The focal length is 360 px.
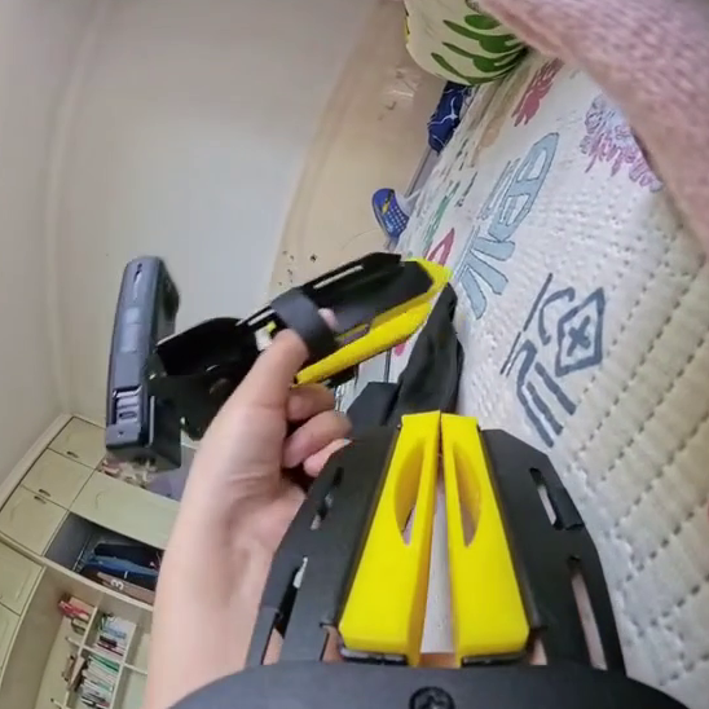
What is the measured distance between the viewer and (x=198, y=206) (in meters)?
3.598

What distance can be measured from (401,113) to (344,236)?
1269mm

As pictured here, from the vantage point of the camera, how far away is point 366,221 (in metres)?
3.425

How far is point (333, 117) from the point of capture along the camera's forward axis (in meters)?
3.136

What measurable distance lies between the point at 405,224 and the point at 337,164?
36.19 inches

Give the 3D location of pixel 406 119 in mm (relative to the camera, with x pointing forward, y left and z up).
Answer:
(3032, -369, 2159)

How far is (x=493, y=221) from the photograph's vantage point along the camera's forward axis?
77.6 centimetres

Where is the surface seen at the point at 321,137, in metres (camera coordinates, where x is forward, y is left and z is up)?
(3.228, 0.383, 2.037)

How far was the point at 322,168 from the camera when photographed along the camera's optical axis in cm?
333.9

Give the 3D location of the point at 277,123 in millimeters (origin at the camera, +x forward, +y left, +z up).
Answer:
(3208, 810, 2203)

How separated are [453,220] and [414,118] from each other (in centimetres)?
246.7

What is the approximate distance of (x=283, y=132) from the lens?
3.243m

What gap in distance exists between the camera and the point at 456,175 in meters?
1.540

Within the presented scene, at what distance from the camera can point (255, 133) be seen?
3.261 m

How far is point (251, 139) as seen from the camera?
3.284 meters
